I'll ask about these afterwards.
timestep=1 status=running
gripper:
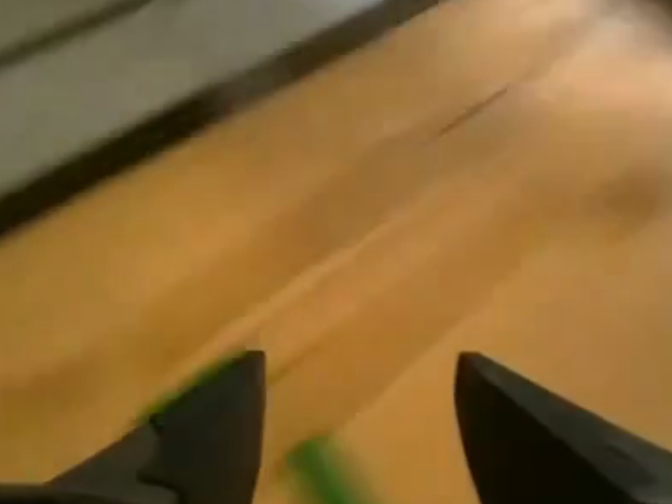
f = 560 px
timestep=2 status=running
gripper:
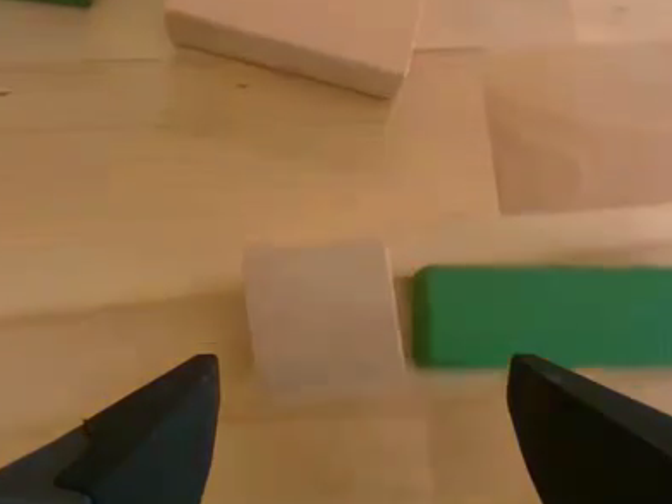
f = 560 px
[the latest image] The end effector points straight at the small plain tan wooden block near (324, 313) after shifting 0.6 centimeters left and 0.4 centimeters up.
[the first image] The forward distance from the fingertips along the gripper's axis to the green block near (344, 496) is 16.6 centimeters.
